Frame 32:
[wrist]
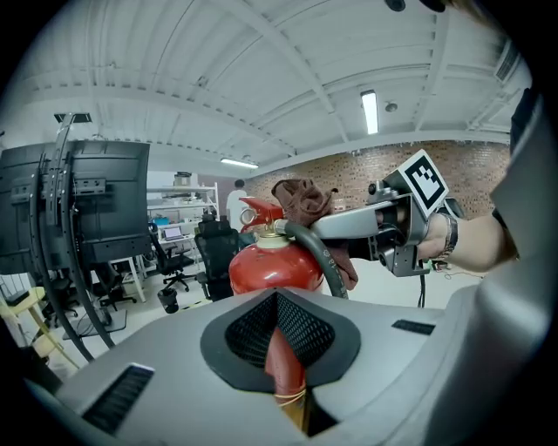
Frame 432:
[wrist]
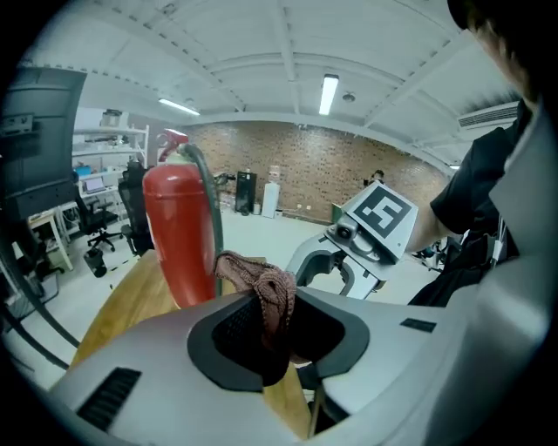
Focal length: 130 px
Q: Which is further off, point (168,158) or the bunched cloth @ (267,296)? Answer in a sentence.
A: Point (168,158) is deeper.
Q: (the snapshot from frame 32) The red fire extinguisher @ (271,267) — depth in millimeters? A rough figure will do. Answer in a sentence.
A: The depth is 126 millimetres.
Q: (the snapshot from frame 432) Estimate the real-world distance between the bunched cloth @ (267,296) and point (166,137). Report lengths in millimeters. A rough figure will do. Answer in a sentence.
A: I get 275 millimetres.
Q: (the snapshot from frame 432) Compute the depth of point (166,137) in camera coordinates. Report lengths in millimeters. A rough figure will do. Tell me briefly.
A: 163 millimetres.
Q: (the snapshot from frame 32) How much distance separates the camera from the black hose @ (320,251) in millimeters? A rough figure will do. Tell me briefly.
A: 108 millimetres, roughly.
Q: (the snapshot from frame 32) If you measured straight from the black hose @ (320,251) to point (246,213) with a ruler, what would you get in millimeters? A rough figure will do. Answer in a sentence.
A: I get 107 millimetres.
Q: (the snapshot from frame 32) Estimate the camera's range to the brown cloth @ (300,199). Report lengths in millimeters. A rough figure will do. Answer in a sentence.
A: It's 162 millimetres away.
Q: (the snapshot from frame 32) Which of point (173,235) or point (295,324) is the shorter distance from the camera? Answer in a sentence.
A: The closer one is point (295,324).
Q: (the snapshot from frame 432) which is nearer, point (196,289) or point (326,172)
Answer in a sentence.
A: Point (196,289) is closest.
